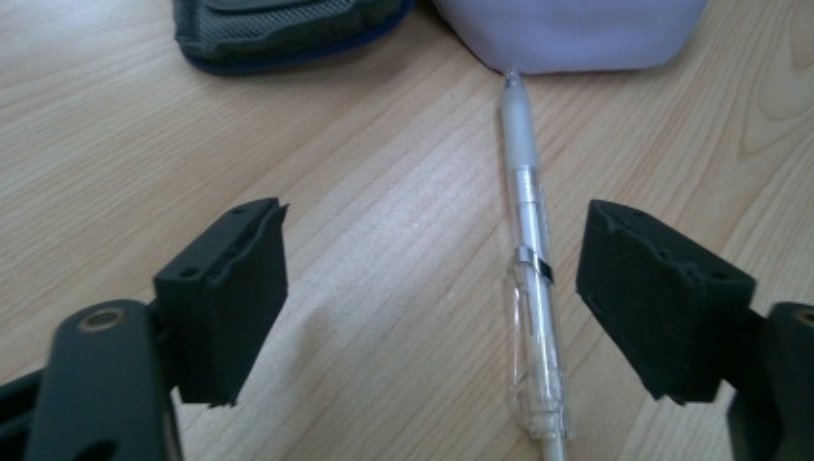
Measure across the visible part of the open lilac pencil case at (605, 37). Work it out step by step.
Physical span ≈ 9.7 cm
Edge pixels: (459, 37), (688, 37)
Apparent span = 688 − 459 = 229 px
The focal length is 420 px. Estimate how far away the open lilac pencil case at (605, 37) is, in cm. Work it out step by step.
Depth = focal length × physical span / apparent span = 420 × 9.7 / 229 = 17.8 cm
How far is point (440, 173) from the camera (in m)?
0.16
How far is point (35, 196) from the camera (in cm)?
14.1
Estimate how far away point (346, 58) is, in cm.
18.0
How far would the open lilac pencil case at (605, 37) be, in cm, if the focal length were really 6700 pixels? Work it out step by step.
Depth = focal length × physical span / apparent span = 6700 × 9.7 / 229 = 283.8 cm
